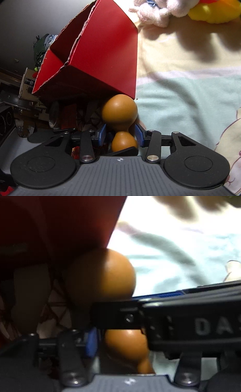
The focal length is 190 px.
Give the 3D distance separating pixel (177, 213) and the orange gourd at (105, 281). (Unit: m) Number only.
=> 0.174
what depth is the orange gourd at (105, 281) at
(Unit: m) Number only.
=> 0.135
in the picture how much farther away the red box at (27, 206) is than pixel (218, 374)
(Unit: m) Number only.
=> 0.030
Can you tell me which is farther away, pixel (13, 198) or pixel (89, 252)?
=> pixel (89, 252)
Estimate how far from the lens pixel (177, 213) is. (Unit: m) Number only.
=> 0.244
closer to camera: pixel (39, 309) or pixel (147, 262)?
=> pixel (39, 309)
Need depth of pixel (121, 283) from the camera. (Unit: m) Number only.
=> 0.139
